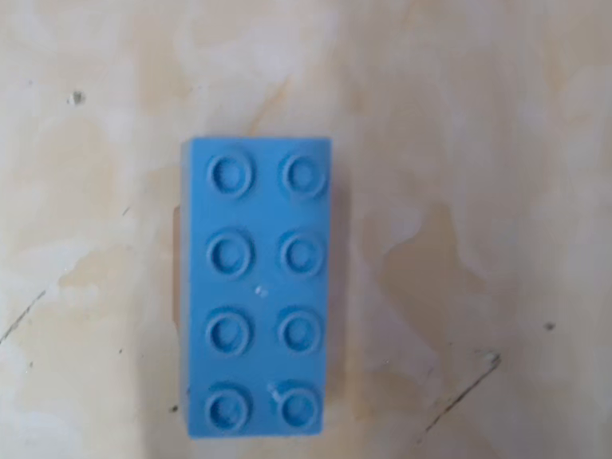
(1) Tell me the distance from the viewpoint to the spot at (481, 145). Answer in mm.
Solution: The spot at (481, 145) sits about 181 millimetres away.
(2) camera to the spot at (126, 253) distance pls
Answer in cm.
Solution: It's about 14.7 centimetres away.
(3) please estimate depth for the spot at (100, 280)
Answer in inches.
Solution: Looks like 5.7 inches.
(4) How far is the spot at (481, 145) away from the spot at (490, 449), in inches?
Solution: Close to 3.5 inches.
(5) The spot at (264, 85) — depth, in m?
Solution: Close to 0.157 metres.
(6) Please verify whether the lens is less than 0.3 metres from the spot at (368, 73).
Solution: Yes
